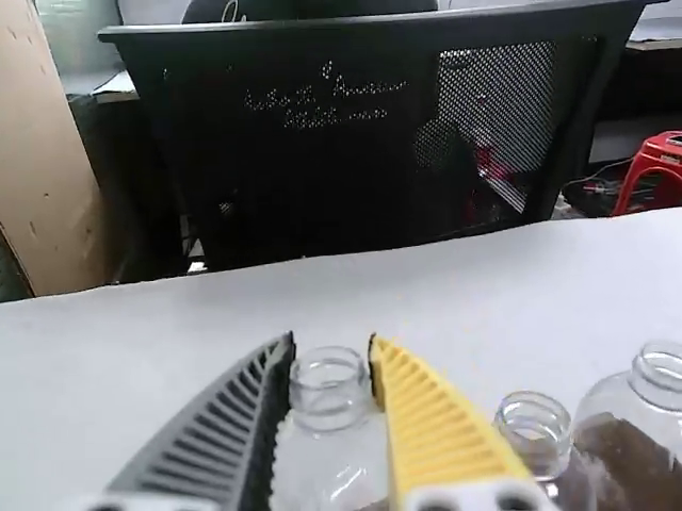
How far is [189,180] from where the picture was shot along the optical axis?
0.530m

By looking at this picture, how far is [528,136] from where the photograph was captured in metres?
0.524

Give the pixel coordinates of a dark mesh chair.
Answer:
(372,117)

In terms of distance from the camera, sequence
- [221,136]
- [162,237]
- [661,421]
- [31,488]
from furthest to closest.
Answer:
[162,237] > [221,136] > [31,488] > [661,421]

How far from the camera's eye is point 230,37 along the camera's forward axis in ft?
1.289

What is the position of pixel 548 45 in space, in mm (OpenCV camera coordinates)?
(186, -190, 435)

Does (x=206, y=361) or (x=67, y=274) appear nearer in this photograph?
(x=206, y=361)

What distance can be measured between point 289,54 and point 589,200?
182.0 centimetres

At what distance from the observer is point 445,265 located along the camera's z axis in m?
0.413

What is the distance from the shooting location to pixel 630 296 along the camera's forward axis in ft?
1.181

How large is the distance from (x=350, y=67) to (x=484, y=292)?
0.227 metres

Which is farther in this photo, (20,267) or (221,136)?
(20,267)

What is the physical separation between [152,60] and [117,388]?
0.899 ft

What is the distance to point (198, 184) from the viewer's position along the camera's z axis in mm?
535

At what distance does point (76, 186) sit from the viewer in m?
1.179

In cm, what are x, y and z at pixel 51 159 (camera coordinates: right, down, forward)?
(-64.5, -21.5, 107.5)

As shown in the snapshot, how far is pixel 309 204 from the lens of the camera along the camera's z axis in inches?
21.74

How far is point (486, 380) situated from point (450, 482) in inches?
8.94
